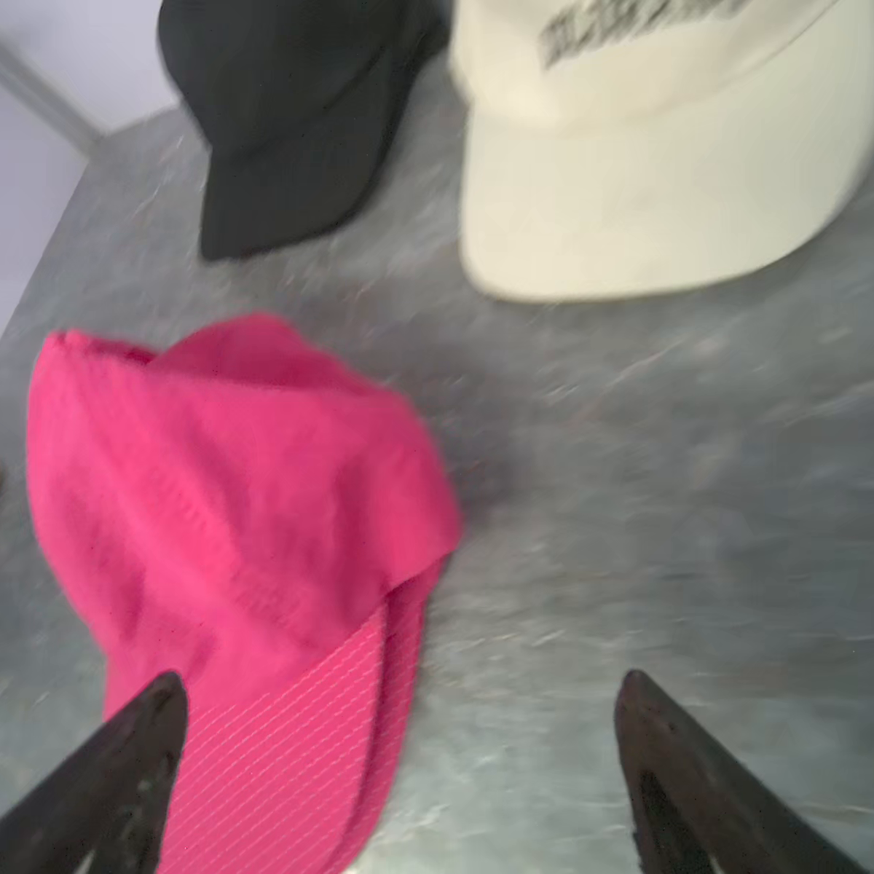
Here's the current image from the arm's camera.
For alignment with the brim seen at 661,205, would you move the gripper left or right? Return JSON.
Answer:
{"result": "right"}
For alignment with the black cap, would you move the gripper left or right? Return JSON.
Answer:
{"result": "left"}
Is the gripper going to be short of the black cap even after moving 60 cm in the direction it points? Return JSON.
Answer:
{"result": false}
